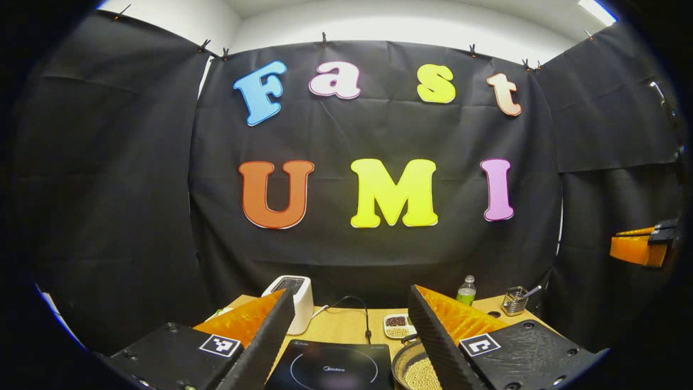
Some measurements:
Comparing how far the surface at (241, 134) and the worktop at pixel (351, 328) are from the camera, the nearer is the worktop at pixel (351, 328).
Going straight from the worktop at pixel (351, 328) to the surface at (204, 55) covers 60 in.
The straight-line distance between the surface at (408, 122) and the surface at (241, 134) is 27 in.
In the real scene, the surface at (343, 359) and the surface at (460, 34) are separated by 67 in, point to point.
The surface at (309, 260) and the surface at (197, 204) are 23 in apart.
